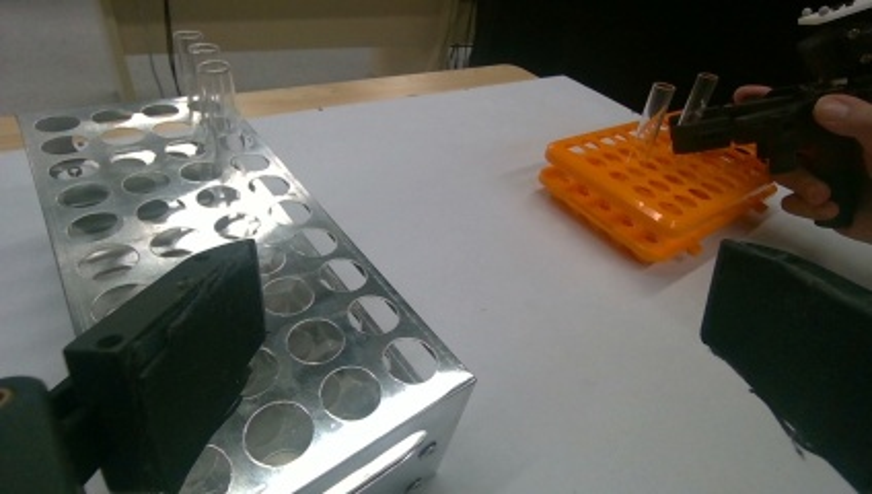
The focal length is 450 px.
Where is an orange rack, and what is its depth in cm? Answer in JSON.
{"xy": [655, 196], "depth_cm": 32.8}
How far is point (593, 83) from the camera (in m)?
1.319
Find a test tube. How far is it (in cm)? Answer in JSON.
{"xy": [706, 79], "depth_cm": 34.7}
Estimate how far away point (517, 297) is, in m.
0.292
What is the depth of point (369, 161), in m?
0.388
